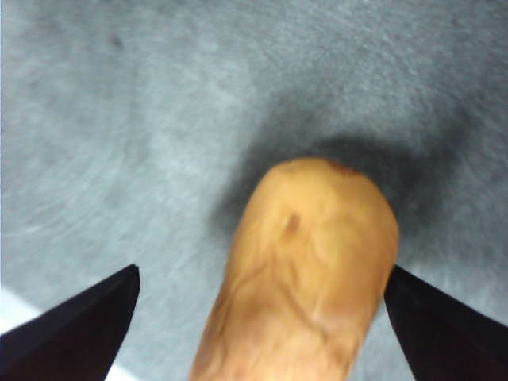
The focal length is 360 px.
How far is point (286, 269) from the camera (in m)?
0.097
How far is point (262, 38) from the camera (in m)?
0.129
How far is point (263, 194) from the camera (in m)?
0.109
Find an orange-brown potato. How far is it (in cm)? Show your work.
Pixel: (313, 254)
Opposite edges: (229, 260), (376, 308)
Size in pixels = sqrt((376 - 229)^2 + (308 - 260)^2) = 155 px
Actual size: about 4.4 cm
Depth = focal length * actual size / size in pixels = 360 * 4.4 / 155 = 10.2 cm
